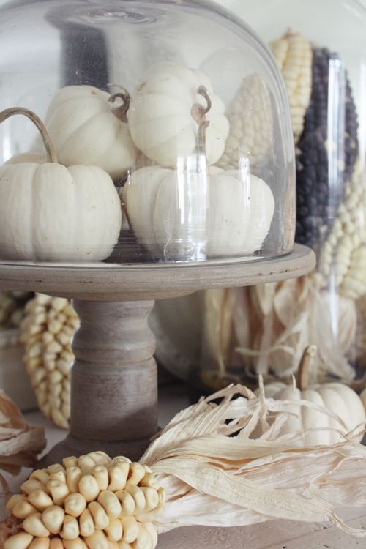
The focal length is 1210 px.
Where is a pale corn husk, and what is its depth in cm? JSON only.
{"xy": [279, 329], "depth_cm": 89.7}
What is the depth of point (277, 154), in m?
0.76
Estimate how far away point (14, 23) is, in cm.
74.0
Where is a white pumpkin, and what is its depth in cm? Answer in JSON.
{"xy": [198, 211], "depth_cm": 68.8}
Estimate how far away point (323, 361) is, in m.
0.90
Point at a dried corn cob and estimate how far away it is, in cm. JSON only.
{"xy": [322, 154], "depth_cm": 89.0}
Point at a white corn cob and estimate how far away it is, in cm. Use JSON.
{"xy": [50, 353], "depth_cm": 88.5}
